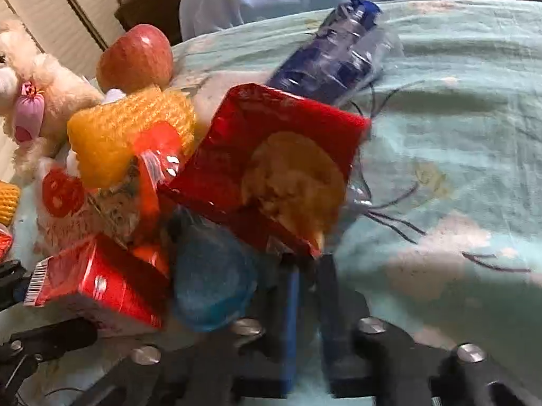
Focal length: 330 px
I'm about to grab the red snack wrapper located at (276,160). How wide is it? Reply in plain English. The red snack wrapper located at (276,160) measures 5.5 cm across.
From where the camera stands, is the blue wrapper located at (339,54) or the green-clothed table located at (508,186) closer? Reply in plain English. Depth-wise, of the blue wrapper located at (339,54) and the green-clothed table located at (508,186), the nearer is the green-clothed table.
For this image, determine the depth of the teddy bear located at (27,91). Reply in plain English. In this image, the depth of the teddy bear located at (27,91) is roughly 29.2 cm.
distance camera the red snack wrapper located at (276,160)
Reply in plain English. The estimated depth of the red snack wrapper located at (276,160) from the camera is 11.1 cm.
